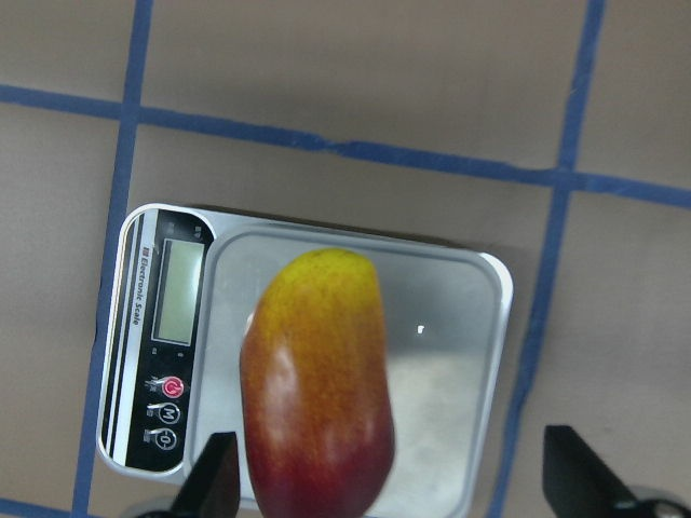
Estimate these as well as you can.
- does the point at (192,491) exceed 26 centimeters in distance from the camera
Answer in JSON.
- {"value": false}
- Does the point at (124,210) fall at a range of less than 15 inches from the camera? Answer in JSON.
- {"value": true}
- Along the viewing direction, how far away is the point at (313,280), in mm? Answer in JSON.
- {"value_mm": 201}
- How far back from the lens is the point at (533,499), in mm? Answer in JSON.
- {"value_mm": 282}
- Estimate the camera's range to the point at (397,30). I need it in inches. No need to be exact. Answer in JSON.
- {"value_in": 11}
